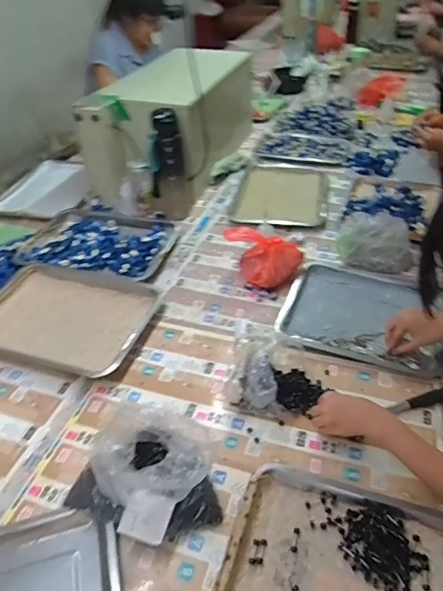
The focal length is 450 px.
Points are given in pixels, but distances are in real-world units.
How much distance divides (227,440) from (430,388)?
362 millimetres

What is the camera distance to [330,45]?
228.0 centimetres

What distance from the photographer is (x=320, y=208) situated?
3.878ft

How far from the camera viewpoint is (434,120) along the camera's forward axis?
1.331 meters

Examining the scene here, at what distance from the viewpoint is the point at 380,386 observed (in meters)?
0.780

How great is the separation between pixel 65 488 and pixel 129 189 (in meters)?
0.771

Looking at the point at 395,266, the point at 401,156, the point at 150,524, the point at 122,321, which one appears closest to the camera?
the point at 150,524

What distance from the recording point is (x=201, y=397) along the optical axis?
2.584 ft

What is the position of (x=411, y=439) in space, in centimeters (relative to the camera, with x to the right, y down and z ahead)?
(26.4, 20.0, 62.5)

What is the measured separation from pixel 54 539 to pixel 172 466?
179 mm

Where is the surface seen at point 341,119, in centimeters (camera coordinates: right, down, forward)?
(42.2, -61.7, 155.8)

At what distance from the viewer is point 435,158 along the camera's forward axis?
1400 millimetres

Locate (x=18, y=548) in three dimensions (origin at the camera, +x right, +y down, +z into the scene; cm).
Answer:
(-26.4, 33.0, 60.0)

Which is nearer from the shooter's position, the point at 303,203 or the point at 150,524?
the point at 150,524

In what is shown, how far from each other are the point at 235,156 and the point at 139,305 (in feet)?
2.171

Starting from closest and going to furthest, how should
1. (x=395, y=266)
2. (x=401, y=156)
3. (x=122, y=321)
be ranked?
(x=122, y=321)
(x=395, y=266)
(x=401, y=156)

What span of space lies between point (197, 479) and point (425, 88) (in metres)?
1.825

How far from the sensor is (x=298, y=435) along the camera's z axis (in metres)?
0.718

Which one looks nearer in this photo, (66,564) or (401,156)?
(66,564)

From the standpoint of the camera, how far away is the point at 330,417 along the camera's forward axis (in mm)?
665

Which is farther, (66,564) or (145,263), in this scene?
(145,263)

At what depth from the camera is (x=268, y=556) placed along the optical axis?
0.586 metres

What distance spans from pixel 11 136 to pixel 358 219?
2.151 m
